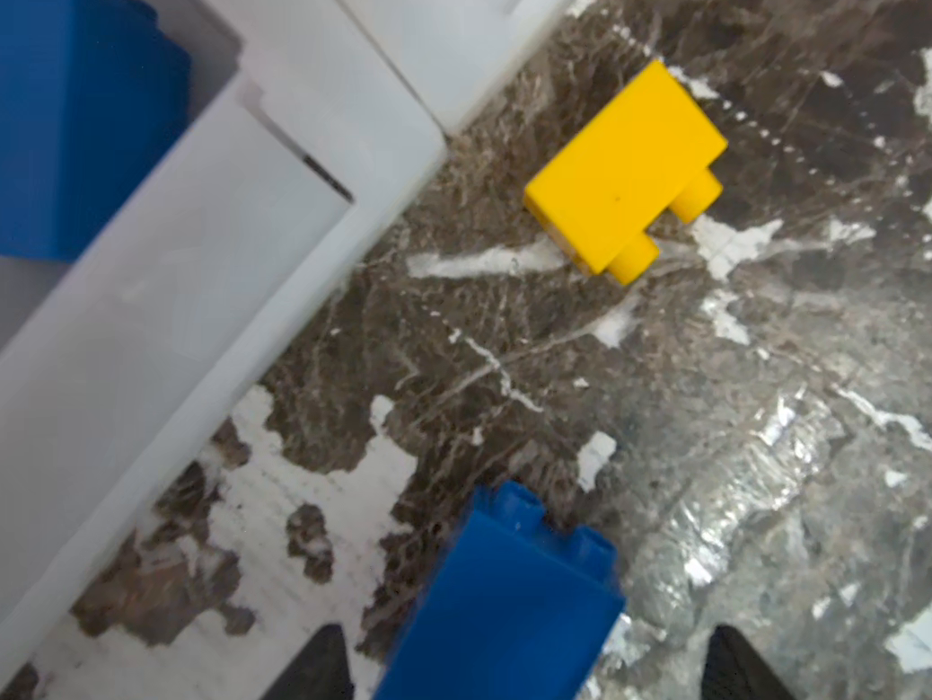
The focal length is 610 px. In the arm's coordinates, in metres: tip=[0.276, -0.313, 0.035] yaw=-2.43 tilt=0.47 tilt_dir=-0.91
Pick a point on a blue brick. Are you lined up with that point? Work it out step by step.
Blue brick: pixel (499, 635)
Spot straight below the gripper: (517, 624)
Gap right in the image ≈ -0.003 m
Gap up in the image ≈ -0.002 m
Image right, in the arm's axes = (cos(yaw), sin(yaw)) = (cos(-2.43), sin(-2.43)) = (-0.757, -0.653)
Image up, in the arm's axes = (-sin(yaw), cos(yaw)) = (0.653, -0.757)
Move = gap right · image right + gap up · image up = -0.003 · (-0.757, -0.653) + (-0.002) · (0.653, -0.757) = (0.001, 0.003) m
Goal = tip + move = (0.276, -0.313) + (0.001, 0.003) = (0.277, -0.310) m
Distance to move = √(0.001² + 0.003²) = 0.003 m
Lined up (within 0.02 m)? 0.003 < 0.02, so yes
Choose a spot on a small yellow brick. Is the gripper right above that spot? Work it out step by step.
Small yellow brick: pixel (625, 172)
Spot straight below the gripper: (517, 624)
Gap right in the image ≈ 0.019 m
Gap up in the image ≈ 0.073 m
Image right, in the arm's axes = (cos(yaw), sin(yaw)) = (cos(-2.43), sin(-2.43)) = (-0.757, -0.653)
Image up, in the arm's axes = (-sin(yaw), cos(yaw)) = (0.653, -0.757)
Move = gap right · image right + gap up · image up = 0.019 · (-0.757, -0.653) + 0.073 · (0.653, -0.757) = (0.033, -0.068) m
Goal = tip + move = (0.276, -0.313) + (0.033, -0.068) = (0.309, -0.381) m
Distance to move = √(0.033² + (-0.068)²) = 0.076 m
Lined up (within 0.02 m)? 0.076 ≥ 0.02, so no
